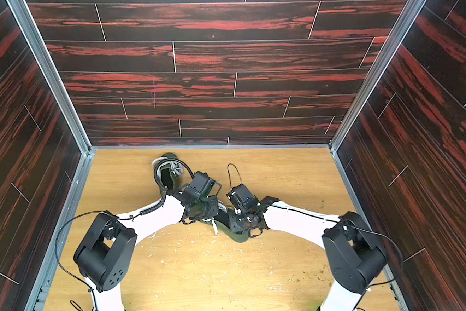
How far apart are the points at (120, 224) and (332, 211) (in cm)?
84.2
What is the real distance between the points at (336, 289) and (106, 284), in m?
0.482
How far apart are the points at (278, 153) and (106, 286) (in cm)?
96.3
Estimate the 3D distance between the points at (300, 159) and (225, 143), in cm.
35.0
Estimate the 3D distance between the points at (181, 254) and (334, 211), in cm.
61.2
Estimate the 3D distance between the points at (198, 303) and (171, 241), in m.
0.227
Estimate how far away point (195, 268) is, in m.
0.872
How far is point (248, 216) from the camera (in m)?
0.690
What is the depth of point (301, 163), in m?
1.166
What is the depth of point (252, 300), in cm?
81.3
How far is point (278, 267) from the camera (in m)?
0.877
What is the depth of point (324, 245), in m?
0.494
